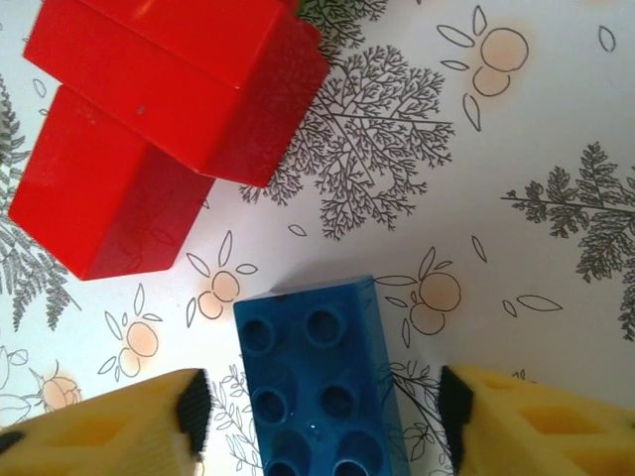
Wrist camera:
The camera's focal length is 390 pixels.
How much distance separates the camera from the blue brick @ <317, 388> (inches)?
3.4 inches or so.
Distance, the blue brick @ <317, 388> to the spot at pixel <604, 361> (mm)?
The distance is about 64 millimetres.
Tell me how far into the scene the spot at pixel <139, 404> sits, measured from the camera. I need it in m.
Roughly 0.072 metres from the viewpoint.
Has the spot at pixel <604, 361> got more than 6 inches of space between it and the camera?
no
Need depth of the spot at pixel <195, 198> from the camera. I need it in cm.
Somewhere near 11.3 centimetres.
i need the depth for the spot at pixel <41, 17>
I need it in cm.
Close to 9.6 centimetres.
